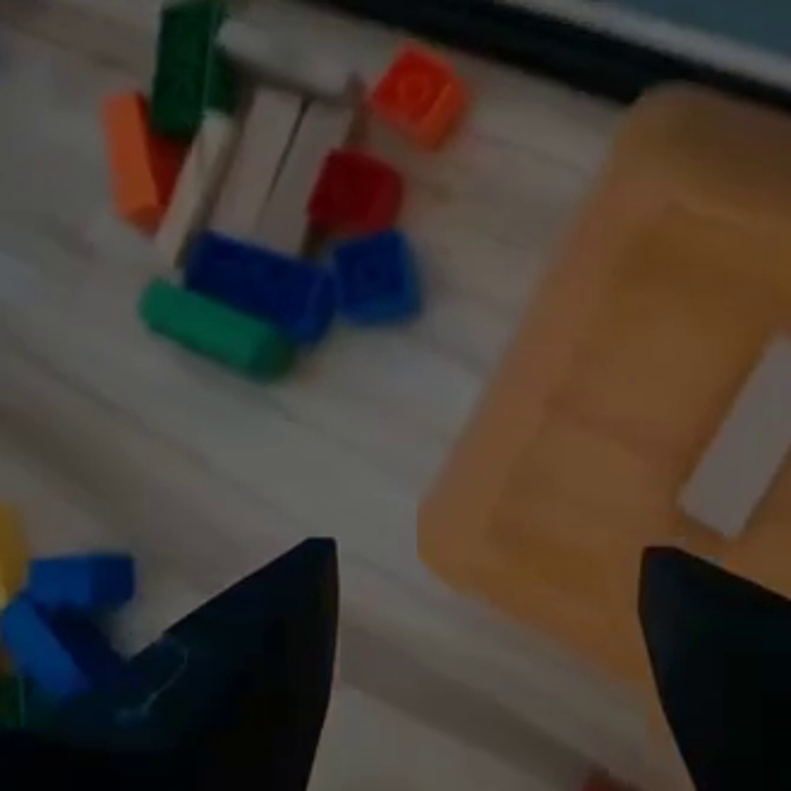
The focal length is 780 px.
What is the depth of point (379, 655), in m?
0.328
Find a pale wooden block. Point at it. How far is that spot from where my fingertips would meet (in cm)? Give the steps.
Where the fingertips would meet: pixel (501, 570), depth ≈ 10.9 cm
Pale wooden block: pixel (782, 394), depth ≈ 28.7 cm
Ahead = object depth - fingertip depth = 28.7 - 10.9 = 17.8 cm
Right of the fingertips ≈ 12.1 cm
Down from the fingertips ≈ -3.4 cm
Total distance = √(ahead² + right² + down²) = √(17.8² + 12.1² + (-3.4)²) = 21.8 cm
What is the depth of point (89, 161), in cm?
40.7
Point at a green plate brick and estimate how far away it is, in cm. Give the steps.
Location: (221, 334)
Edge pixels: (143, 297), (291, 364)
Apparent size = √((291 - 143)² + (364 - 297)²) = 162 px
True size ≈ 7.2 cm
Depth = focal length × true size / apparent size = 780 × 7.2 / 162 = 34.7 cm
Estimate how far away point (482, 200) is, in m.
0.347
